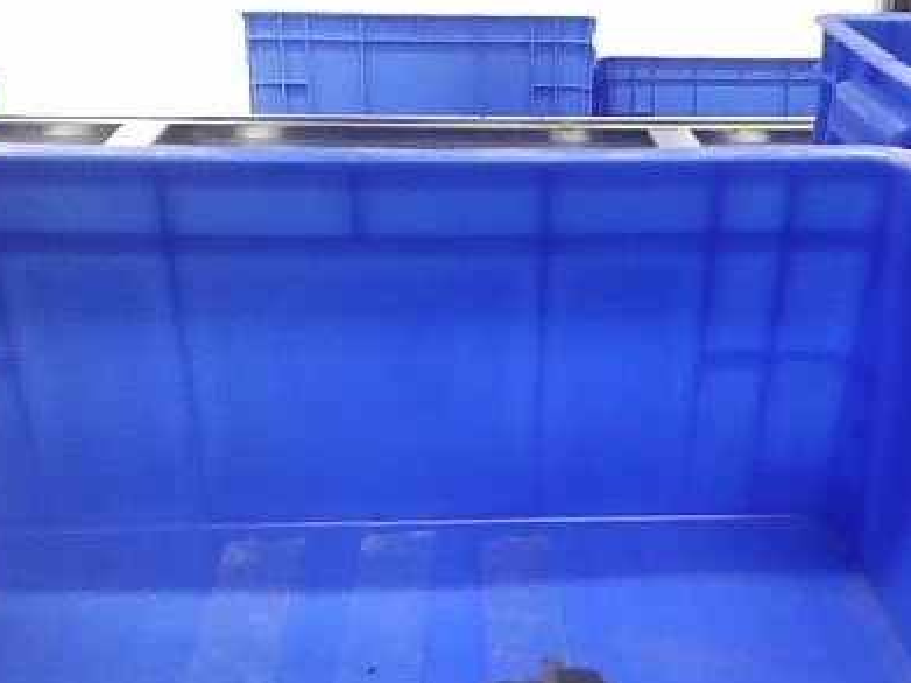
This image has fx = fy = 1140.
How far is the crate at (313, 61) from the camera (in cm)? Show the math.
Actual size ~ 43.1 cm
Edge pixels: (249, 62), (592, 67)
Size in the image = sqrt((592 - 249)**2 + (67 - 62)**2) = 343 px
Depth = focal length * actual size / size in the image = 1140 * 43.1 / 343 = 143.2 cm
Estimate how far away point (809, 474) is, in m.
0.493
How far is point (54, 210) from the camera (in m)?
0.415
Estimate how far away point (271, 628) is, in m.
0.431
